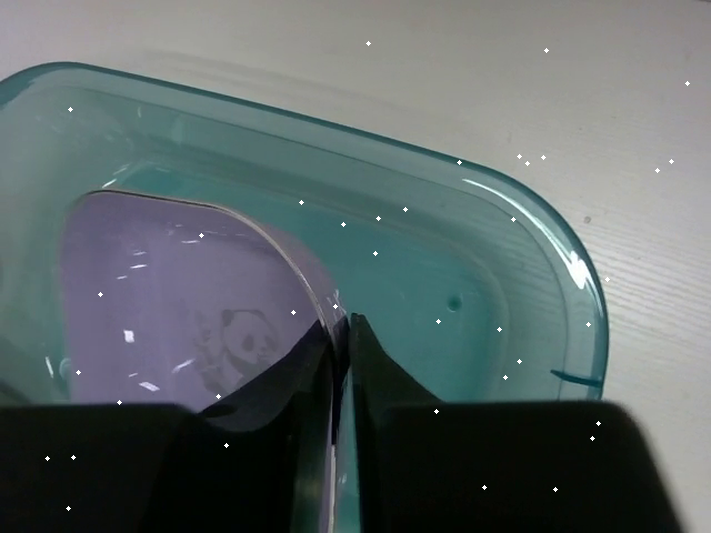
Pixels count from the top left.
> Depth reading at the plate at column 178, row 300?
19.2 centimetres
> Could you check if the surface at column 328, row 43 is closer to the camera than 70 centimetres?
yes
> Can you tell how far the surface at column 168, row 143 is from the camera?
29.6 centimetres
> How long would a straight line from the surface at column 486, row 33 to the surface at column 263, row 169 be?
17.2 centimetres
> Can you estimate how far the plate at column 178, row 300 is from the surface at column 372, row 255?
13.0 centimetres
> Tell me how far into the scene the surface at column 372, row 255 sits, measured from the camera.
28.4 centimetres
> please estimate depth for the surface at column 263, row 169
29.5 centimetres
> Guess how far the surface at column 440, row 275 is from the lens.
27.5 centimetres
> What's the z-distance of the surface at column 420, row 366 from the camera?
27.2 centimetres
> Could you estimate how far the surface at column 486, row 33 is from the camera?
28.6 centimetres
